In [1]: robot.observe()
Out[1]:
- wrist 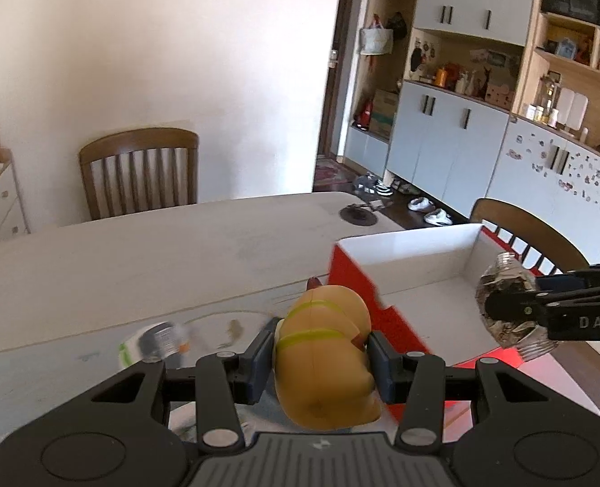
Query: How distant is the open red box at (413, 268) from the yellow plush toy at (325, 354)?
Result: The 3D distance between the yellow plush toy at (325, 354) and the open red box at (413, 268) comes to 39.9cm.
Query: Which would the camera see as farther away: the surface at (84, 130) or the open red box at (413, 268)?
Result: Seen from the camera, of the surface at (84, 130) and the open red box at (413, 268) the further one is the surface at (84, 130).
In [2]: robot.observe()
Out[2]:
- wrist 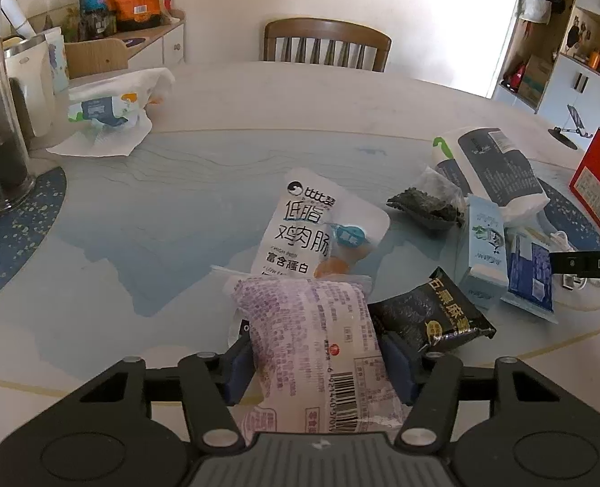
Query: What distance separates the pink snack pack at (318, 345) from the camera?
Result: From where the picture was taken, the pink snack pack at (318, 345) is about 12.3cm away.
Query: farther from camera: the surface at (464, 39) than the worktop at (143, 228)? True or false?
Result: true
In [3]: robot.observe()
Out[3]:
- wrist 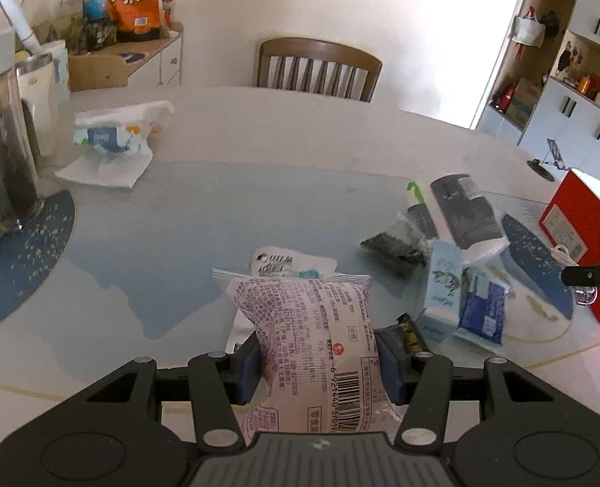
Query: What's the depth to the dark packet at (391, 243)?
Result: The z-distance from the camera to the dark packet at (391, 243) is 29.4cm.
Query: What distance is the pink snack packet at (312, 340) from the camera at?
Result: Looking through the camera, the pink snack packet at (312, 340) is about 12.3cm away.
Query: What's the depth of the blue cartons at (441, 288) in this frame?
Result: The distance from the camera to the blue cartons at (441, 288) is 25.3cm.
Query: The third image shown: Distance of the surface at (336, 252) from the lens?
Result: The surface at (336, 252) sits 31.2cm from the camera.
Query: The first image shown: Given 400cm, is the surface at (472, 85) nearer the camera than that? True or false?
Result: true
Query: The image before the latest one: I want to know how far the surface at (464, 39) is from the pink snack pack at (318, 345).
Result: The distance of the surface at (464, 39) from the pink snack pack at (318, 345) is about 146.7cm.
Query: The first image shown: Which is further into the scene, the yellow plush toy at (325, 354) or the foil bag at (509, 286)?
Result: Of the yellow plush toy at (325, 354) and the foil bag at (509, 286), the camera is farther from the foil bag.
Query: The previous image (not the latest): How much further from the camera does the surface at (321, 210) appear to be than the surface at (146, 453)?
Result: From the viewpoint, the surface at (321, 210) is farther than the surface at (146, 453) by approximately 15.1cm.
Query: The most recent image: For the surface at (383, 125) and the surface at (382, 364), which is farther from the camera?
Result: Of the surface at (383, 125) and the surface at (382, 364), the one sitting further away is the surface at (383, 125).
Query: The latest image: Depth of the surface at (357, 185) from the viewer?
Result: Looking through the camera, the surface at (357, 185) is about 40.6cm away.
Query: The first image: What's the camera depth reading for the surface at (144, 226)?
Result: The surface at (144, 226) lies at roughly 59.1cm from the camera.
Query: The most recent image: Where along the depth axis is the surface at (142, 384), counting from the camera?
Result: The distance between the camera and the surface at (142, 384) comes out to 7.7cm.
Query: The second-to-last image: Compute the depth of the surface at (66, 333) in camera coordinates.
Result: The surface at (66, 333) has a depth from the camera of 16.5cm.
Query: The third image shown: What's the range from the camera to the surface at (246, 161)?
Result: The surface at (246, 161) has a depth from the camera of 40.7cm.
